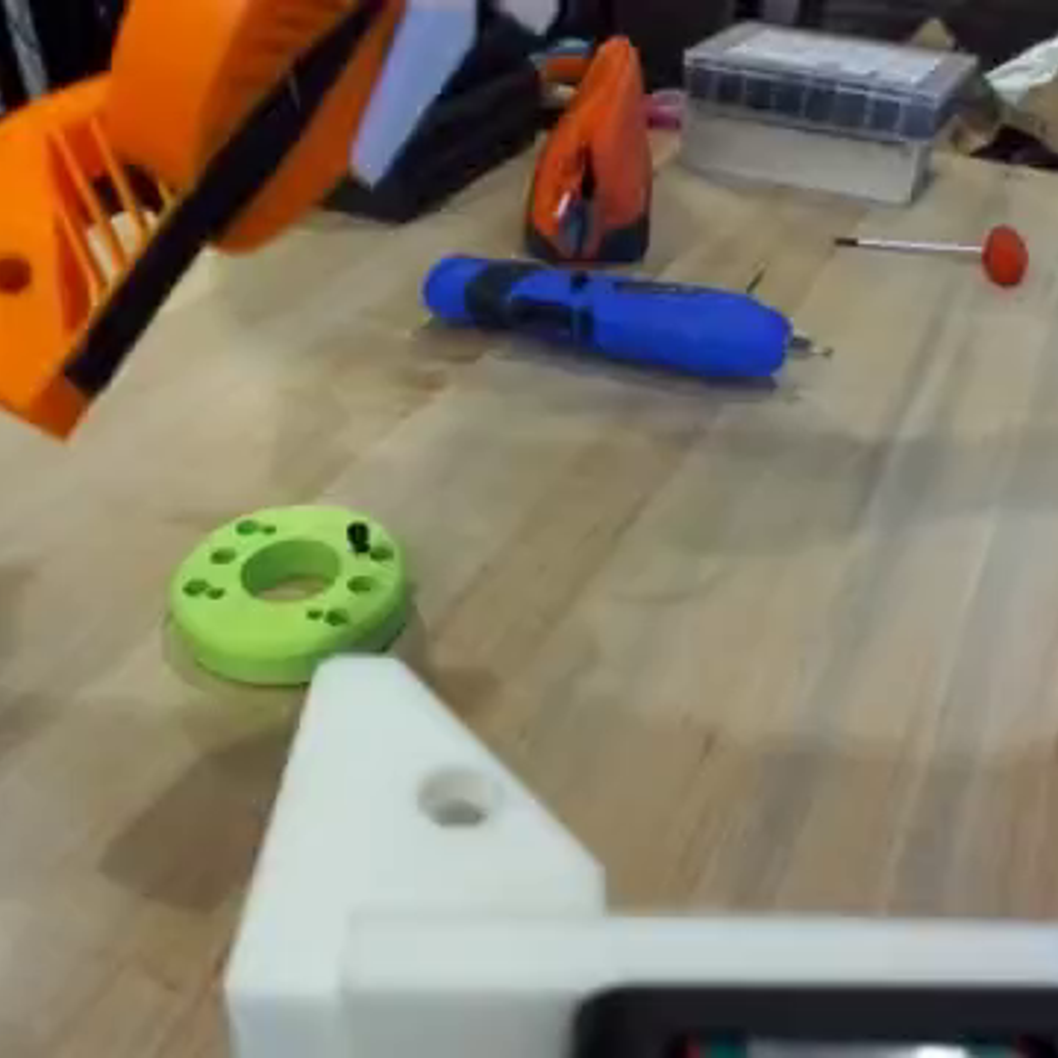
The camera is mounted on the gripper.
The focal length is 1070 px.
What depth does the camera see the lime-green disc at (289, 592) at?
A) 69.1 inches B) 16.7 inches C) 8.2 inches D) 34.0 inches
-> B
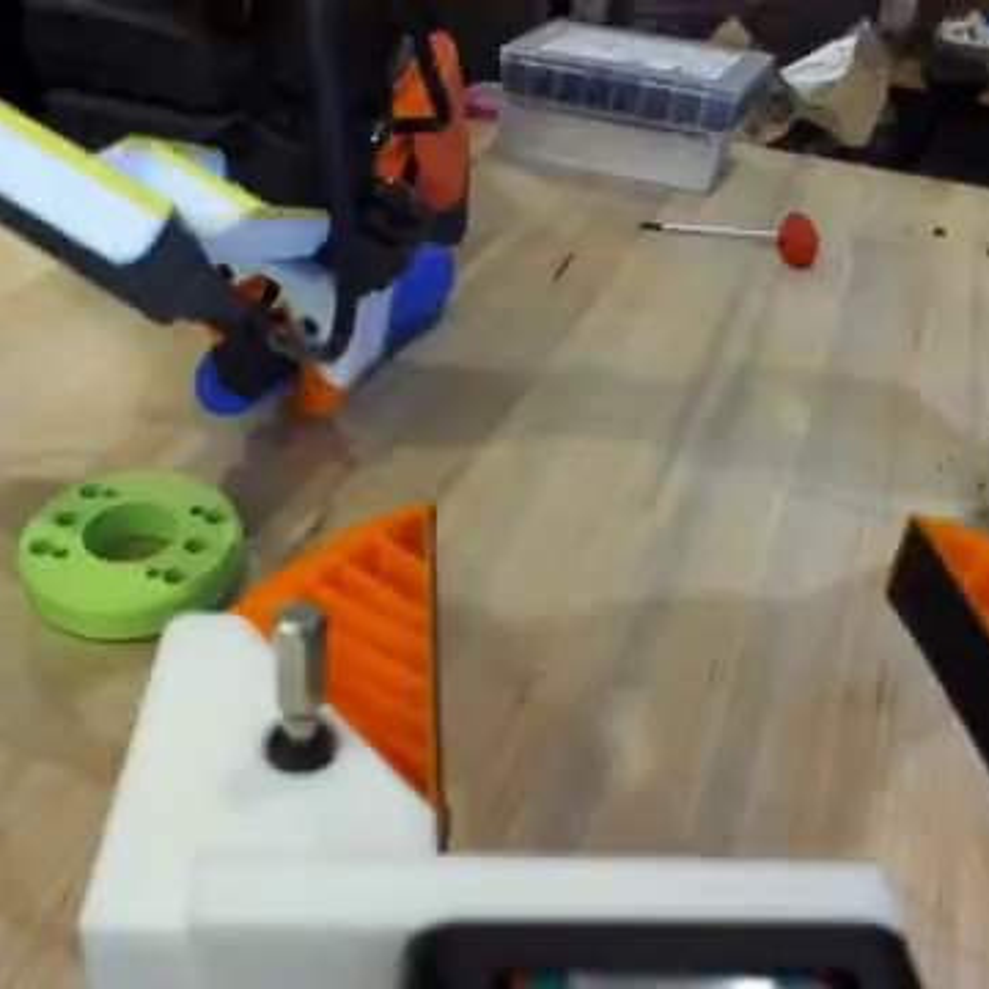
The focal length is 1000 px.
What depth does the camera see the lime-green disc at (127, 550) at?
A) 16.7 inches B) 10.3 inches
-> A
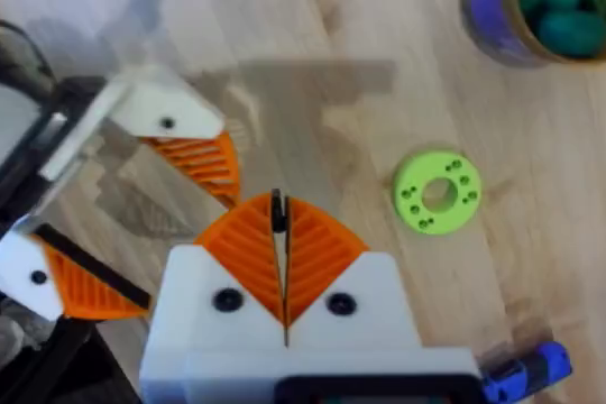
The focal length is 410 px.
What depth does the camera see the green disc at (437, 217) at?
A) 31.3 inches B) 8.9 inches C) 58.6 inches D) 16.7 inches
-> D
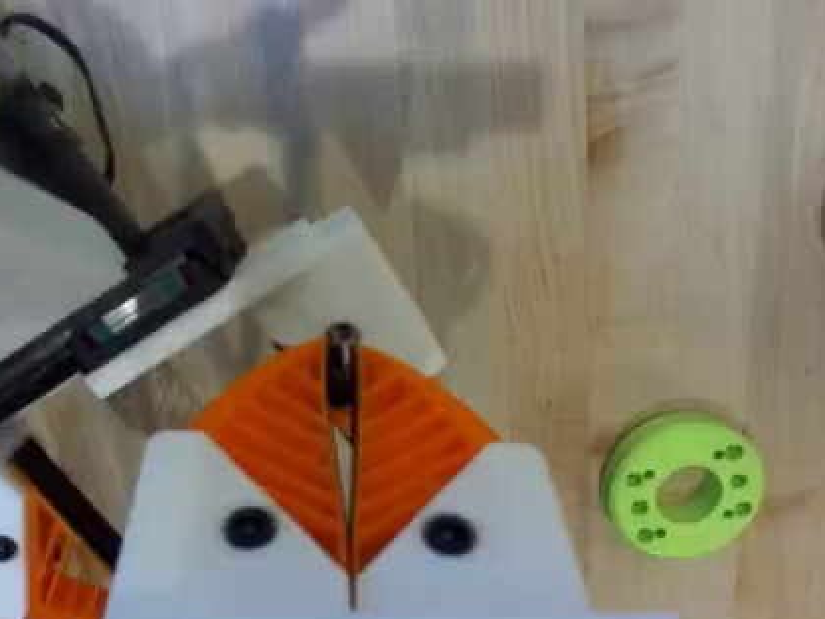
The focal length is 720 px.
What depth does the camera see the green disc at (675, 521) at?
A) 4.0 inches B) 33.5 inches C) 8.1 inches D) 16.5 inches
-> D
